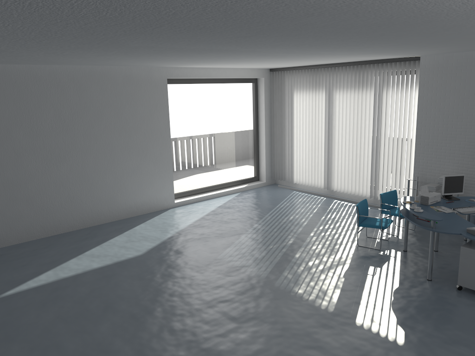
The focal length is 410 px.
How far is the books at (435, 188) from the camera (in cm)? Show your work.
Edges: (427, 188), (442, 187)
Actual size: about 27.6 cm
Apparent size = sqrt((442 - 427)^2 + (188 - 187)^2) = 15 px
Depth = focal length * actual size / apparent size = 410 * 27.6 / 15 = 754.4 cm
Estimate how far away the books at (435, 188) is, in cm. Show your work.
Edges: (427, 188), (442, 186)
Actual size: about 27.8 cm
Apparent size = sqrt((442 - 427)^2 + (188 - 186)^2) = 15 px
Depth = focal length * actual size / apparent size = 410 * 27.8 / 15 = 759.9 cm
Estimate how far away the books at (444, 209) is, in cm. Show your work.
Edges: (431, 207), (455, 211)
Actual size: about 38.7 cm
Apparent size = sqrt((455 - 431)^2 + (211 - 207)^2) = 24 px
Depth = focal length * actual size / apparent size = 410 * 38.7 / 24 = 661.1 cm
